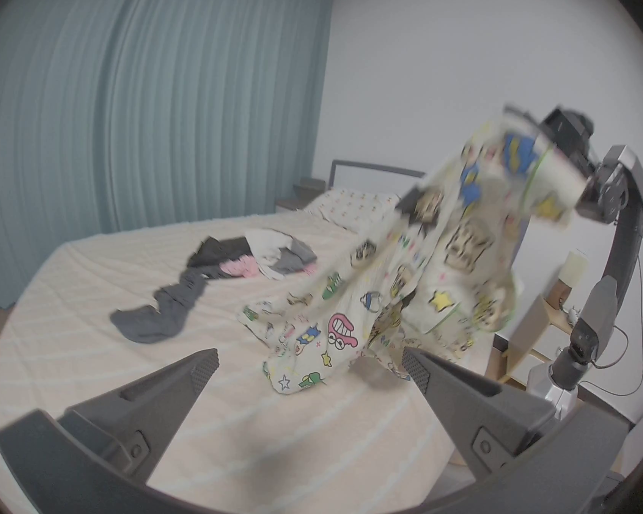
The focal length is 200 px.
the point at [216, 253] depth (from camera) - 58.7 cm
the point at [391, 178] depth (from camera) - 126.8 cm
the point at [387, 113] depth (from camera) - 118.6 cm
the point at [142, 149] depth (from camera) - 84.4 cm
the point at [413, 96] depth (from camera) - 101.4 cm
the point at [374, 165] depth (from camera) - 134.6 cm
